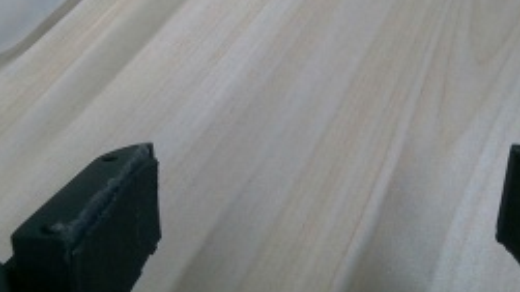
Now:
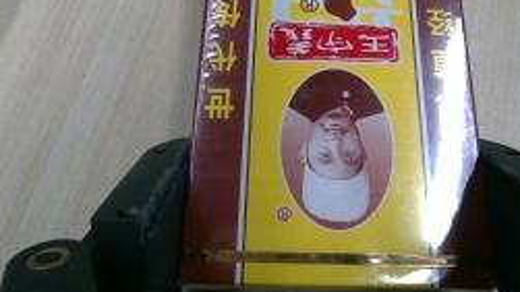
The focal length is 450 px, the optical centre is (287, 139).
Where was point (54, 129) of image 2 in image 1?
[257, 13]
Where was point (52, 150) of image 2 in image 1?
[254, 24]
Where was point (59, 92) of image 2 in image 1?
out of view
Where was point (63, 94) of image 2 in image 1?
out of view
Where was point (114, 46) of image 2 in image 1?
out of view
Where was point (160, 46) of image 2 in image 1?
out of view
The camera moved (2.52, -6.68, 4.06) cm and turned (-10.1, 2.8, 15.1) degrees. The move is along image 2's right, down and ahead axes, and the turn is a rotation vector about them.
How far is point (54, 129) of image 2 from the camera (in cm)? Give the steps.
Same point in image 1: (257, 13)
Lens distortion: small
With the camera's turn undone = (257, 13) rotated by (10.1, -2.8, -15.1) degrees = (187, -62)
Shift in y = -62 − 129 = -191 px
Pixels from centre = -62 − 139 = -201 px
Depth = (focal length × move down − pixels from centre × move ahead) ÷ shift = (450 × (-6.68) − (-201) × 4.06) ÷ (-191) = (-3006 − (-816.06)) ÷ (-191) = -2189.94 ÷ (-191) = 11.5 cm
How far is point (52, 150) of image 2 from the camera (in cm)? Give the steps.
Same point in image 1: (254, 24)
Lens distortion: small
With the camera's turn undone = (254, 24) rotated by (10.1, -2.8, -15.1) degrees = (187, -49)
Shift in y = -49 − 150 = -199 px
Pixels from centre = -49 − 139 = -188 px
Depth = (focal length × move down − pixels from centre × move ahead) ÷ shift = (450 × (-6.68) − (-188) × 4.06) ÷ (-199) = (-3006 − (-763.28)) ÷ (-199) = -2242.72 ÷ (-199) = 11.3 cm
